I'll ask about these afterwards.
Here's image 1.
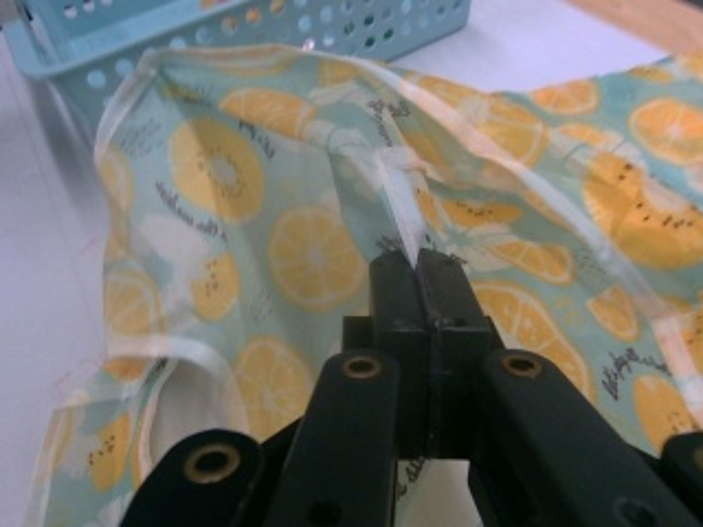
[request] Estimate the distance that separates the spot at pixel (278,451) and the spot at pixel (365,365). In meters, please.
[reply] 0.018 meters.
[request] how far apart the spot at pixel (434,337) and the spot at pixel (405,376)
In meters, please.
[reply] 0.008 meters.
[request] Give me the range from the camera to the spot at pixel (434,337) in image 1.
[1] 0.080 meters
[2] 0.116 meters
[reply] 1
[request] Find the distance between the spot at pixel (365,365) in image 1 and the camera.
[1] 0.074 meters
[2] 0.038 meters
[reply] 1
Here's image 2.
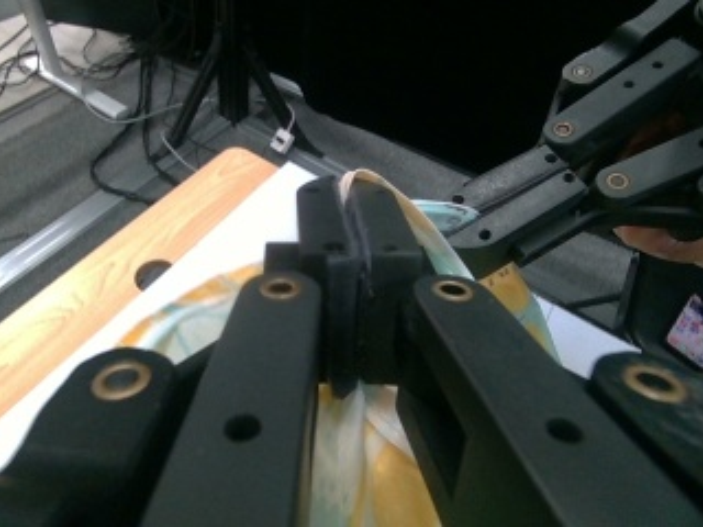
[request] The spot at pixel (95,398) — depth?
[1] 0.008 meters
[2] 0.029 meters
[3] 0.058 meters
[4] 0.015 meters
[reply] 3
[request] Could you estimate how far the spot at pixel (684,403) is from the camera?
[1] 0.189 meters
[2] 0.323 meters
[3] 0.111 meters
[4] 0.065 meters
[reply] 4
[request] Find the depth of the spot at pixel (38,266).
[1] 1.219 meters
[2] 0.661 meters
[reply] 1
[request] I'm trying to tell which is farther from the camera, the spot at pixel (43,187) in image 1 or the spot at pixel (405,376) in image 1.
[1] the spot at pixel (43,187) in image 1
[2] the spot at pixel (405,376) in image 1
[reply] 1
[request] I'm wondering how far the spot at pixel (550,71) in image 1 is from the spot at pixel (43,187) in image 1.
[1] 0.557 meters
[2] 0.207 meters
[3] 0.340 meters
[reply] 3
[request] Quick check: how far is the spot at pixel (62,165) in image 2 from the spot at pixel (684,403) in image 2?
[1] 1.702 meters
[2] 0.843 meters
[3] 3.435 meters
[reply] 1
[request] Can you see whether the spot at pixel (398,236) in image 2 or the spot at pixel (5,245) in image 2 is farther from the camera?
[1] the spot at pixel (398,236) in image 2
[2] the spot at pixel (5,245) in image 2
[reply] 2
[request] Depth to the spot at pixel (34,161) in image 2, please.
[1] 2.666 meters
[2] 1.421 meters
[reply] 2
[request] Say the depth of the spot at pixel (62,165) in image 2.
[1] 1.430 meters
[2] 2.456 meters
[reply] 1
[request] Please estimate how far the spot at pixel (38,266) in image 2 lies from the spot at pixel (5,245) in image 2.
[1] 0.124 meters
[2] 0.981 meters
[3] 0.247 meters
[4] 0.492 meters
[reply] 1
